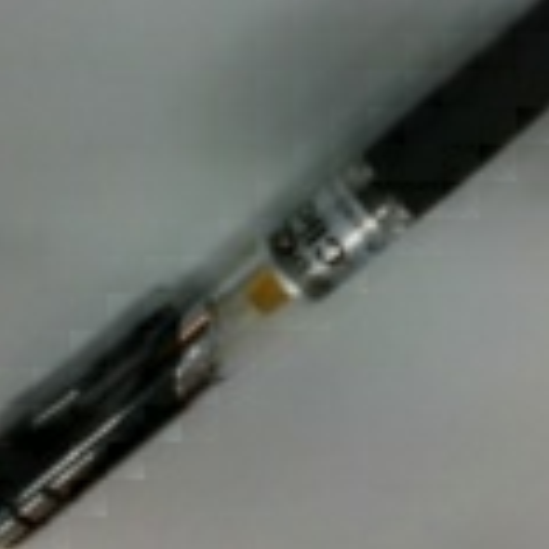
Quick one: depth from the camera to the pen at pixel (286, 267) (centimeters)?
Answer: ~9.5 cm
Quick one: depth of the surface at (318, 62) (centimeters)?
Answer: ~9.5 cm
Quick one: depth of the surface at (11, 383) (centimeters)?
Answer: ~11.6 cm
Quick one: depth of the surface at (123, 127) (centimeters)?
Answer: ~9.9 cm
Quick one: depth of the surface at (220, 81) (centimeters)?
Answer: ~9.6 cm
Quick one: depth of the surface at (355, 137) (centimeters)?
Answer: ~9.8 cm
